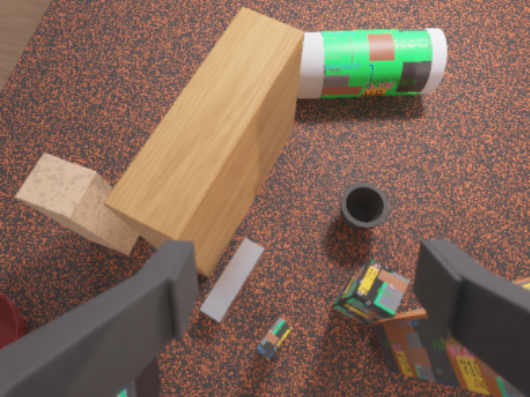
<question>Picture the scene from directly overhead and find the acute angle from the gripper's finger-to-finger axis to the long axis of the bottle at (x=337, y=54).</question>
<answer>3 deg.</answer>
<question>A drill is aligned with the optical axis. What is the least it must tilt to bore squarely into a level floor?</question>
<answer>22 deg.</answer>
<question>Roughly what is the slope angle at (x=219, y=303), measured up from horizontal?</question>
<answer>1 deg.</answer>
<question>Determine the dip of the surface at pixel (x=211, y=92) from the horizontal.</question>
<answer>0 deg.</answer>
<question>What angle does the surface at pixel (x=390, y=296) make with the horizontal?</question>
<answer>0 deg.</answer>
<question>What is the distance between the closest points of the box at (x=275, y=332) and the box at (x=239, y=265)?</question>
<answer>0.040 m.</answer>
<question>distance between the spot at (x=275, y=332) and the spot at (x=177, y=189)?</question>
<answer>0.137 m.</answer>
